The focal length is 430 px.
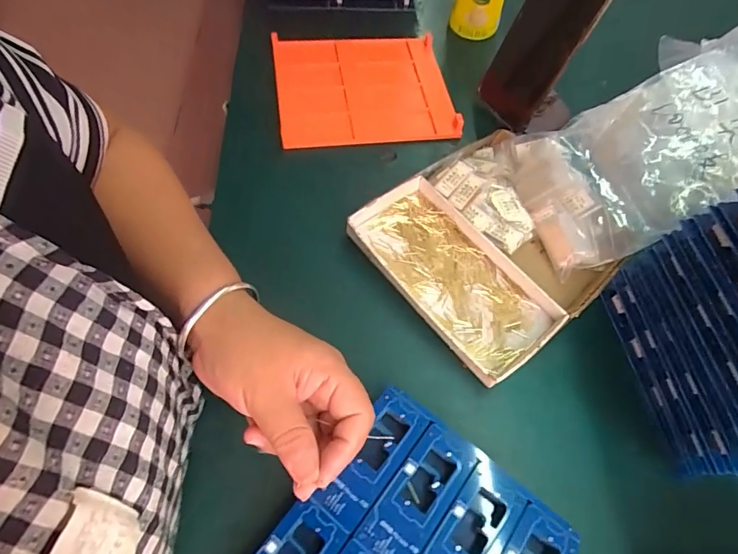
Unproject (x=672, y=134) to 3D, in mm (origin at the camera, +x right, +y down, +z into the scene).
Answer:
(283, -133, 395)

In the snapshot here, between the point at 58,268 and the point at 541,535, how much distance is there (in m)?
0.321

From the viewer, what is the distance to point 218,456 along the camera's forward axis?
30.2 centimetres

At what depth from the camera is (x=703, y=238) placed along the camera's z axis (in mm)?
290

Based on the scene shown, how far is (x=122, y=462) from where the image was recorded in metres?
0.206

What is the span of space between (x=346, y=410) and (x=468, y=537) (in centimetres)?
13.0

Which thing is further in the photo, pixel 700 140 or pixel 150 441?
pixel 700 140

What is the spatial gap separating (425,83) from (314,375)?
415mm

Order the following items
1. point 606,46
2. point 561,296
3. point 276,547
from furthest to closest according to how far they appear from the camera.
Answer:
point 606,46 → point 561,296 → point 276,547

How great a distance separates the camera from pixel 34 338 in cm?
18.6

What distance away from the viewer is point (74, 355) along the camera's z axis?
0.196 m

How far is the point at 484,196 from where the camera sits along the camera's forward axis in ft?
1.363

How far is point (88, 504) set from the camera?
0.609 ft

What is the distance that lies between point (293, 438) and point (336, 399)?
0.102ft

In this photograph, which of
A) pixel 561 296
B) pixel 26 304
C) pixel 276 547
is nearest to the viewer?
pixel 26 304

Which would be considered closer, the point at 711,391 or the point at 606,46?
the point at 711,391

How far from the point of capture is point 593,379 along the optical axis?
366mm

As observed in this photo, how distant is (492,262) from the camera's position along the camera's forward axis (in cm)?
40.1

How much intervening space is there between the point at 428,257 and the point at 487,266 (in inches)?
2.21

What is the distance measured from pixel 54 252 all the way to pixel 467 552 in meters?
0.289

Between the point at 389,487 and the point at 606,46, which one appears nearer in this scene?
the point at 389,487

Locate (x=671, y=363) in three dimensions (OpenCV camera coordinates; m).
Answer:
(0.234, 0.067, 0.329)

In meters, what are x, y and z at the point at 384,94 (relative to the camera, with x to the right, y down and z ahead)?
(0.019, -0.218, 0.515)
